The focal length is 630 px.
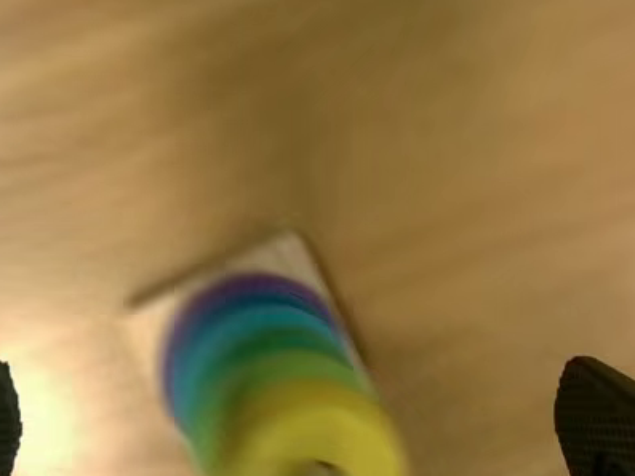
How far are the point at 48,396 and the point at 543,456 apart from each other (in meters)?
0.24

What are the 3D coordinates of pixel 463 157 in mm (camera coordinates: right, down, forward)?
(70, -40, 306)

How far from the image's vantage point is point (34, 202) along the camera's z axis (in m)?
0.26

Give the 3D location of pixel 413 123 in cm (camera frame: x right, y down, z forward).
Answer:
(4.6, -5.5, 29.9)

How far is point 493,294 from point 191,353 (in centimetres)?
16.1

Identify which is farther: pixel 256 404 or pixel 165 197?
pixel 165 197

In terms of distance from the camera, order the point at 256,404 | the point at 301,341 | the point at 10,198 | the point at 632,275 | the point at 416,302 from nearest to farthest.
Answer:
the point at 256,404 → the point at 301,341 → the point at 10,198 → the point at 416,302 → the point at 632,275

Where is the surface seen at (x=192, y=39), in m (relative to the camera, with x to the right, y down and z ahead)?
(-0.056, -0.089, 0.271)

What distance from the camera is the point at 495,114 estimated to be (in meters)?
0.31

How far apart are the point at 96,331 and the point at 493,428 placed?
0.647 feet

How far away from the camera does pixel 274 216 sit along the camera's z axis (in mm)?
287

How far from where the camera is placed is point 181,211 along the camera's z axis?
0.28 m

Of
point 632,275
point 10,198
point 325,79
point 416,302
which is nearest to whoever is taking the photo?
point 10,198

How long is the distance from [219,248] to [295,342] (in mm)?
99

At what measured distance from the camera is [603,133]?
1.061 ft

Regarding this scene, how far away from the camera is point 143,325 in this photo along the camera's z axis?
0.26 metres

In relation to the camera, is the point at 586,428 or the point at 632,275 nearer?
the point at 586,428

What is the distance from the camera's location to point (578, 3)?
31.3 cm

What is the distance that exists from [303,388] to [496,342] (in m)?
0.18

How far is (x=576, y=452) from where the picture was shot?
3.53 inches

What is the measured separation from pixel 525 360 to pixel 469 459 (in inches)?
2.21

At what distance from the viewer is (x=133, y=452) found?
0.927 feet

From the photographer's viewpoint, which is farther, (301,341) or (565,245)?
(565,245)
